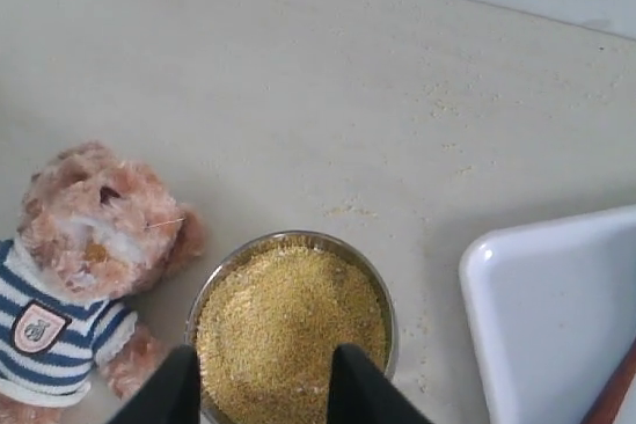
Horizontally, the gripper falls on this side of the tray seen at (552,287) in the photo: left
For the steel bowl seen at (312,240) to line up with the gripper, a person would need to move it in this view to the left.
